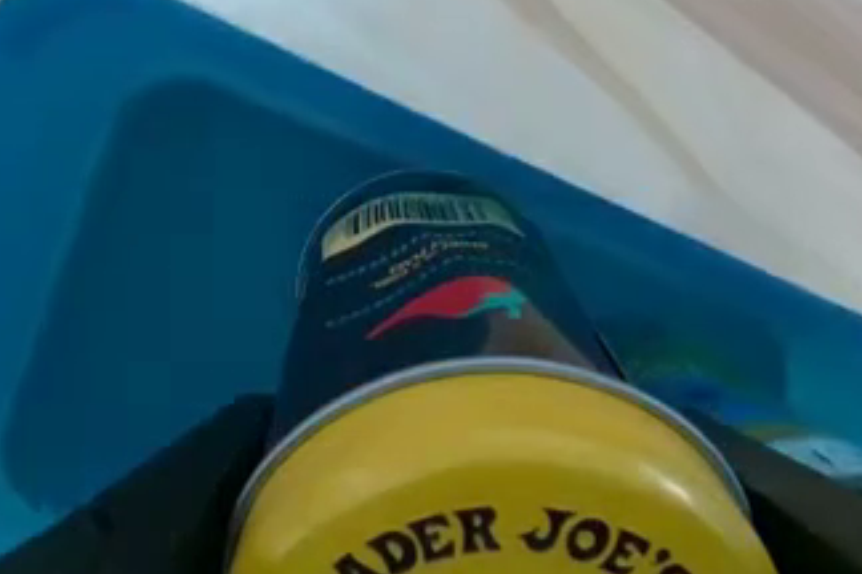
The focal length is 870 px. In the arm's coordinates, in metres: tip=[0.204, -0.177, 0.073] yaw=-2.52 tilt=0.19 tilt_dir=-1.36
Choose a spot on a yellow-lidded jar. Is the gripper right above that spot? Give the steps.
Yellow-lidded jar: at (496, 567)
Going straight down, the gripper lands at: (468, 440)
Gap right in the image ~ -0.005 m (measured parallel to the ground, though from here the point appears right of the landing spot)
Gap up in the image ~ 0.006 m (measured parallel to the ground, though from here the point appears below the landing spot)
Image right, in the arm's axes = (cos(yaw), sin(yaw)) = (cos(-2.52), sin(-2.52)) = (-0.813, -0.582)
Image up, in the arm's axes = (-sin(yaw), cos(yaw)) = (0.582, -0.813)
Move = gap right * image right + gap up * image up = -0.005 * (-0.813, -0.582) + 0.006 * (0.582, -0.813) = (0.008, -0.002) m
New position = tip + move = (0.204, -0.177) + (0.008, -0.002) = (0.212, -0.179) m
Length of the move = sqrt(0.008**2 + (-0.002)**2) = 0.008 m
Lined up (within 0.02 m)? 0.008 < 0.02, so yes
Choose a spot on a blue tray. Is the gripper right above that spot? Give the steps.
Blue tray: at (38, 208)
Going straight down, the gripper lands at: (468, 440)
Gap right in the image ~ -0.078 m
Gap up in the image ~ 0.022 m
Image right, in the arm's axes = (cos(yaw), sin(yaw)) = (cos(-2.52), sin(-2.52)) = (-0.813, -0.582)
Image up, in the arm's axes = (-sin(yaw), cos(yaw)) = (0.582, -0.813)
Move = gap right * image right + gap up * image up = -0.078 * (-0.813, -0.582) + 0.022 * (0.582, -0.813) = (0.076, 0.028) m
New position = tip + move = (0.204, -0.177) + (0.076, 0.028) = (0.280, -0.149) m
Length of the move = sqrt(0.076**2 + 0.028**2) = 0.081 m
Lined up (within 0.02 m)? 0.081 >= 0.02, so no
